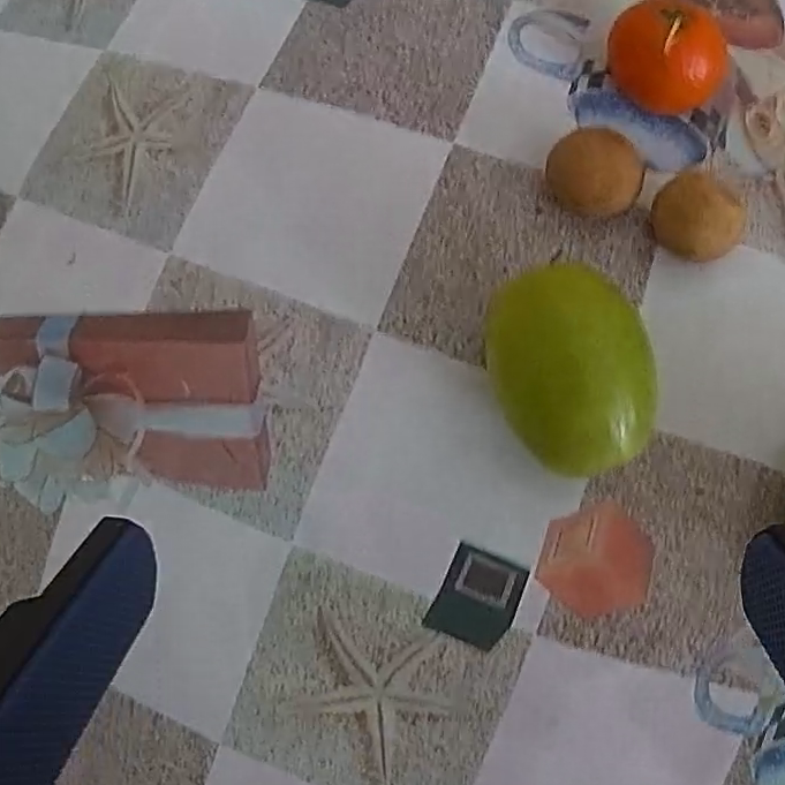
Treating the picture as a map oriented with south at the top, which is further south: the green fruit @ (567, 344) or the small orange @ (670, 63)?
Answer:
the small orange
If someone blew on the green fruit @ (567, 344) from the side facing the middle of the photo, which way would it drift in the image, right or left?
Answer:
right
